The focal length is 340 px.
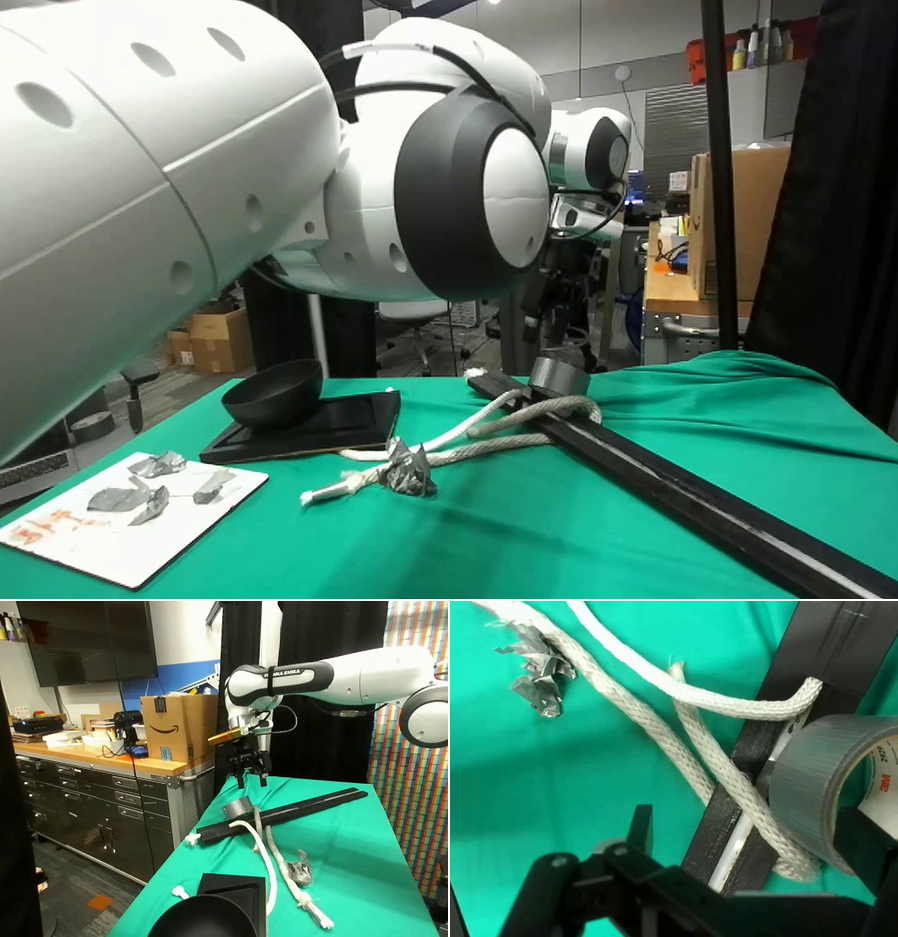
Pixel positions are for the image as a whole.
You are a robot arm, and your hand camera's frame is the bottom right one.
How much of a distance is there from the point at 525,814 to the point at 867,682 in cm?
34.8

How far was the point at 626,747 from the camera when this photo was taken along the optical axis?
328 millimetres

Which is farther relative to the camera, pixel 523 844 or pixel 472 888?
pixel 472 888

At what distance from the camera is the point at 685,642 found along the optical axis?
298mm

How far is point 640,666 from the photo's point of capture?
288mm

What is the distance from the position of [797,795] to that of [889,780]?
0.088 metres

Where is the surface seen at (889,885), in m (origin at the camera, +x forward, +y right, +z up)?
(0.089, 0.057, -0.031)

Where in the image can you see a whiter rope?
(655, 676)

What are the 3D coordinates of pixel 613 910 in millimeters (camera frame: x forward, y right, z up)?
(114, -20, -47)

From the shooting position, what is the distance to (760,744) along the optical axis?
26.2 centimetres

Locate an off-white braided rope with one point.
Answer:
[750,801]

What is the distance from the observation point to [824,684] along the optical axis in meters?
0.241

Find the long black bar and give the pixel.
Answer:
[820, 647]

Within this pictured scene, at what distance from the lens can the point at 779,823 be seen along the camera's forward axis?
0.234 metres

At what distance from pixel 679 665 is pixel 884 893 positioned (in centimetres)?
24.8

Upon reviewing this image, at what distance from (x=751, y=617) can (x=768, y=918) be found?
9.88 inches

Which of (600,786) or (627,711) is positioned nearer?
(627,711)

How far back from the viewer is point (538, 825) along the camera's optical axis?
37.5 cm

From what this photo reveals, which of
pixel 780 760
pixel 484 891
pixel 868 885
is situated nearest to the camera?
pixel 868 885

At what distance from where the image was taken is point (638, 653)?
31.4cm
